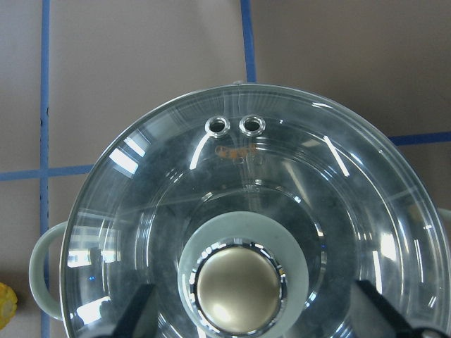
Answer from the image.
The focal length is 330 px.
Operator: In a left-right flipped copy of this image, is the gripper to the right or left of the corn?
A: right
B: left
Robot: B: left
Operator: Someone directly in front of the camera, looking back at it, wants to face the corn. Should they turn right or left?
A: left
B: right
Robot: B: right
